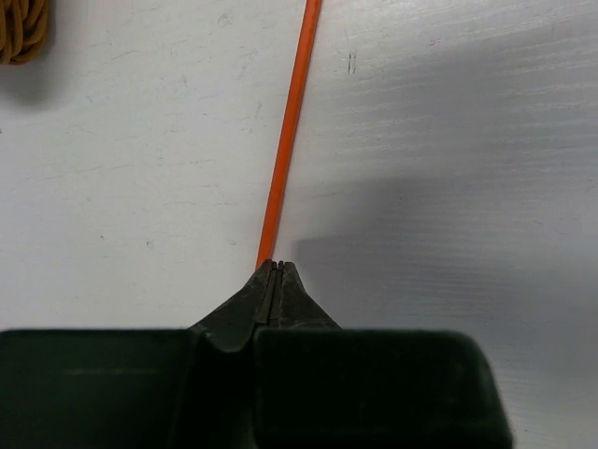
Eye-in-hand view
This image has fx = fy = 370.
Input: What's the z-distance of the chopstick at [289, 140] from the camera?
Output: Seen from the camera, the chopstick at [289, 140] lies at a depth of 14.3 cm.
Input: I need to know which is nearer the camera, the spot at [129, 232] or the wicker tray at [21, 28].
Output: Comparing how far the spot at [129, 232] and the wicker tray at [21, 28] are from the camera, the nearer is the wicker tray at [21, 28].
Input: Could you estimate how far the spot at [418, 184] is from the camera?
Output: From the lens, the spot at [418, 184] is about 13.6 cm away.
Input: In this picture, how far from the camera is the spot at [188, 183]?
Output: The distance between the lens and the spot at [188, 183] is 17.3 cm.
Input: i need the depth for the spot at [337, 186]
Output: The camera's distance to the spot at [337, 186] comes out to 14.8 cm.
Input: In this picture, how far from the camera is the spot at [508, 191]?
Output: Along the camera's viewing axis, the spot at [508, 191] is 12.6 cm out.
